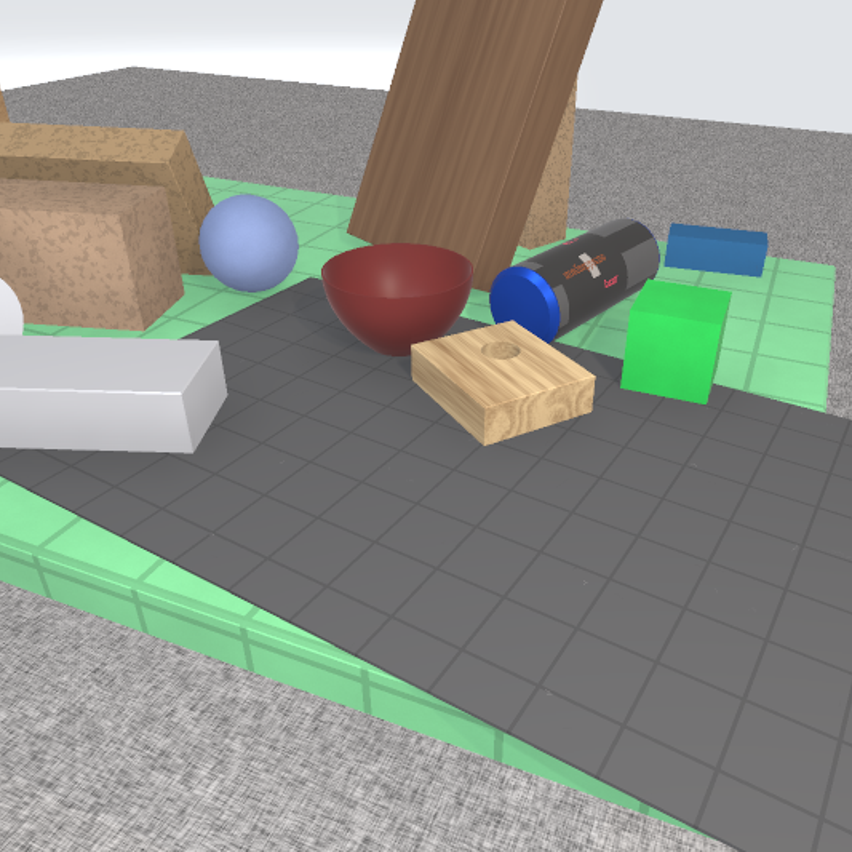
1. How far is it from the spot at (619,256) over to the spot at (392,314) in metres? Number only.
0.165
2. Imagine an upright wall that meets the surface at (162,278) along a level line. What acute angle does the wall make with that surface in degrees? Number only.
0
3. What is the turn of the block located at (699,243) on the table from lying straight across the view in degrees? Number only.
19
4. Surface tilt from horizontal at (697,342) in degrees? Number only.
90
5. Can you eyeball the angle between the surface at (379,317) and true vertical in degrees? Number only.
14
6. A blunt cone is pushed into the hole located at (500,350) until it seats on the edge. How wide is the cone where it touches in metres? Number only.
0.022
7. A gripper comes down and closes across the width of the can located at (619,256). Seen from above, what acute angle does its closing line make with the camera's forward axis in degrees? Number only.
48
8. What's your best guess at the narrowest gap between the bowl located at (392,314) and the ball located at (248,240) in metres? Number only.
0.060
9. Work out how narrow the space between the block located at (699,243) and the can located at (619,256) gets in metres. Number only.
0.063
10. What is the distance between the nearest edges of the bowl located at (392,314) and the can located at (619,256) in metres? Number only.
0.014
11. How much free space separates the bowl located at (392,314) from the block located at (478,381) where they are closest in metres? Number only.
0.008
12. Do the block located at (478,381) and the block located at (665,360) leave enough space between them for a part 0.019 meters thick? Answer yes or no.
Yes
